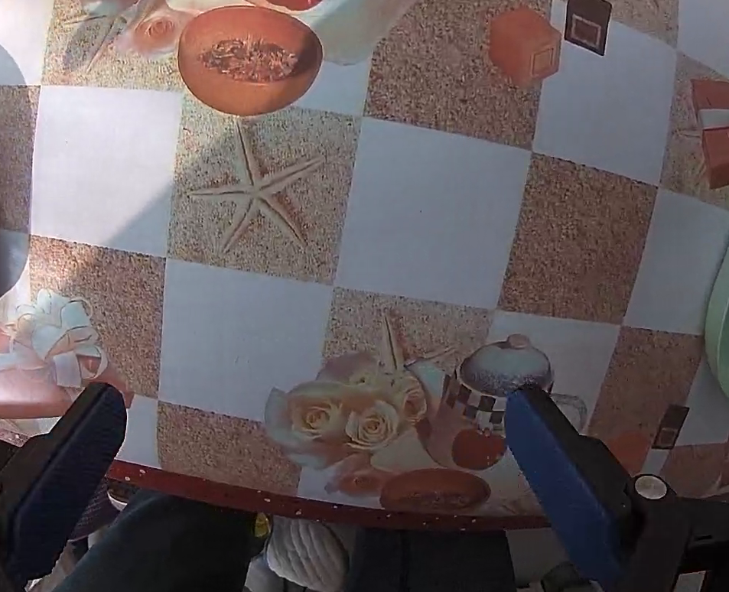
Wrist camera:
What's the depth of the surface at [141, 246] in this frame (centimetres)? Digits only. 17
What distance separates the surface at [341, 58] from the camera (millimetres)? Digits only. 154
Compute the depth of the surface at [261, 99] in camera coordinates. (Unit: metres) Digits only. 0.16
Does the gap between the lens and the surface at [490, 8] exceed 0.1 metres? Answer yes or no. yes
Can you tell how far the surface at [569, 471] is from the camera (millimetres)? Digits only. 83
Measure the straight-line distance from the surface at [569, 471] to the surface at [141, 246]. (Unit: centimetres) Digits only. 17
